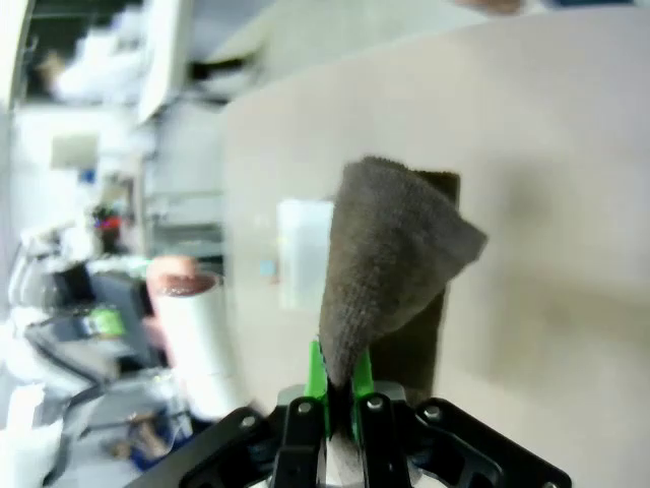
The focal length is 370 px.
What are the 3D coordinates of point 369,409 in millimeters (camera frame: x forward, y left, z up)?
(96, -12, -44)

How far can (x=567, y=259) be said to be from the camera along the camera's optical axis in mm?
217

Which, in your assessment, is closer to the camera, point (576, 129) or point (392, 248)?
point (392, 248)

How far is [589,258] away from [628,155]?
7.4 centimetres

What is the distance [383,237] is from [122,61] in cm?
518.8

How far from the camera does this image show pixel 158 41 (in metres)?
1.233

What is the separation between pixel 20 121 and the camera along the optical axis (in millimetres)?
3906

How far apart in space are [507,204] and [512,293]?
6.7 cm

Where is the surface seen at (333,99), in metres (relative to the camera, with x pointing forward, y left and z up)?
(0.399, -0.009, 0.173)

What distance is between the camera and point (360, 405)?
98 millimetres

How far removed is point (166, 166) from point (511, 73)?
16.713 feet

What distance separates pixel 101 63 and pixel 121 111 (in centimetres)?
114.1

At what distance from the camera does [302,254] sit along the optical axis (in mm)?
347

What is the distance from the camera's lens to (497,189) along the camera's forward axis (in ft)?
0.848

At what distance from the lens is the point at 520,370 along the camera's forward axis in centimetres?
25.1

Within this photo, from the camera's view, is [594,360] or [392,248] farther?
[594,360]

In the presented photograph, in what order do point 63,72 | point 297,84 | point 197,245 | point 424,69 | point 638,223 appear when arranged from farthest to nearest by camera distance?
point 63,72 → point 197,245 → point 297,84 → point 424,69 → point 638,223

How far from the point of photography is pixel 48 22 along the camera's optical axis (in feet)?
12.586

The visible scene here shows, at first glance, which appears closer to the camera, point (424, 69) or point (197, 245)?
point (424, 69)

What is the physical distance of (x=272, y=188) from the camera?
21.15 inches

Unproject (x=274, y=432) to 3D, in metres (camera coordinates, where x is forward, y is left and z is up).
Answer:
(0.094, 0.014, -0.050)

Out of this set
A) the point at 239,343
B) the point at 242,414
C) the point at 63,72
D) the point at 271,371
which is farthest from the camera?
the point at 63,72

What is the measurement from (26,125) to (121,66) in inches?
73.38
